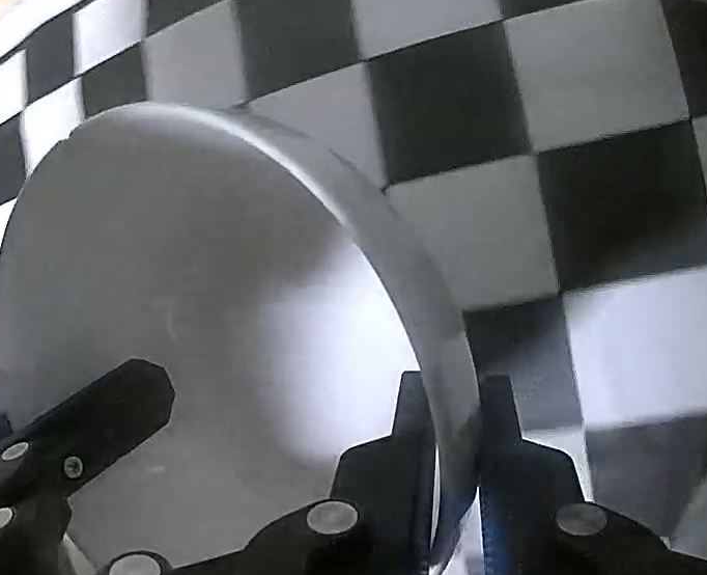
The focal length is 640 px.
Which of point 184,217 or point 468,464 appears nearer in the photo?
point 468,464

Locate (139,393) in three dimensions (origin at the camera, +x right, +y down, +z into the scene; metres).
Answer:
(-0.056, 0.028, 0.158)

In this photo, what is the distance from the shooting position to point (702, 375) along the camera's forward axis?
0.547 ft

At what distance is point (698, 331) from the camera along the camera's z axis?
0.17 m

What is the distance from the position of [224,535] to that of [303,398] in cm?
4.2

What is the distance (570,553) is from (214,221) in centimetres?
10.9

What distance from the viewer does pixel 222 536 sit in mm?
154

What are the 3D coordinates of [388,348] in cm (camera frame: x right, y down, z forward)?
(0.8, 1.4, 15.1)

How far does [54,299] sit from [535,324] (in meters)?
0.14

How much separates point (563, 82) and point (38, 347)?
0.560ft

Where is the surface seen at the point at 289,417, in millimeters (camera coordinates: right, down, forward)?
(-17, 33, 161)

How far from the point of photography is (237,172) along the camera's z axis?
137 mm

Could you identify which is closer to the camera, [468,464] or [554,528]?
[554,528]

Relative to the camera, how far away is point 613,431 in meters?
0.18

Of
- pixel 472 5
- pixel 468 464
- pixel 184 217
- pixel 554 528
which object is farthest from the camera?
pixel 472 5

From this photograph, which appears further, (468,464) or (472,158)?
(472,158)

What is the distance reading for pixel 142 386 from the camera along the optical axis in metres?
0.16

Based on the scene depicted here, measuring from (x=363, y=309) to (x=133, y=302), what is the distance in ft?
0.20

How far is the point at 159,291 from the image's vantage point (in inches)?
6.31

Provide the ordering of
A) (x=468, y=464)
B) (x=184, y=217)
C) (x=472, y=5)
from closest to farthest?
1. (x=468, y=464)
2. (x=184, y=217)
3. (x=472, y=5)

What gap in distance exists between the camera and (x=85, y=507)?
0.16 meters

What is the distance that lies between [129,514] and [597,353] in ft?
0.46

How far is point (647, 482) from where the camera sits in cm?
17.7
